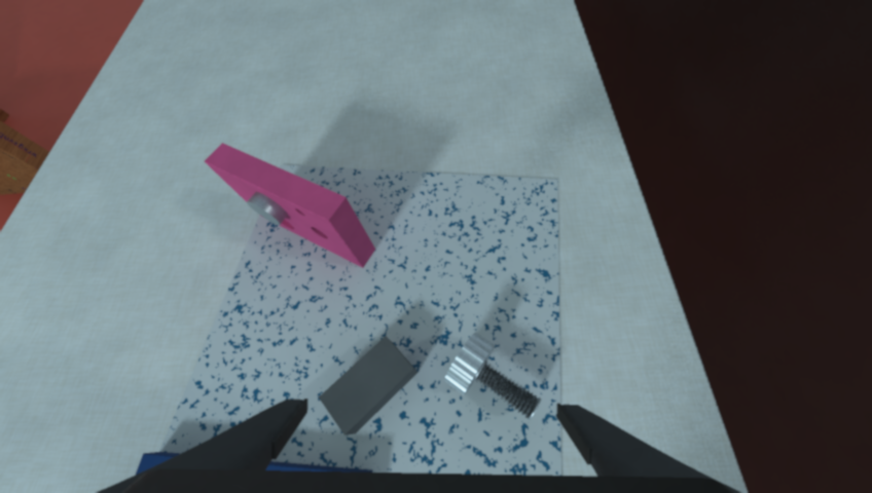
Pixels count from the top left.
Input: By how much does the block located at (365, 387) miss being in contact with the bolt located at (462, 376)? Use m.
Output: 0.022
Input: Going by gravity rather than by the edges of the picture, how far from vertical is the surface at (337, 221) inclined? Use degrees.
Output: 0
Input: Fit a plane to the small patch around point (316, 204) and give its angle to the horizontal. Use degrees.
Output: 0
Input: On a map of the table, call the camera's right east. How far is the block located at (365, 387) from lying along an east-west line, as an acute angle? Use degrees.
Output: 43
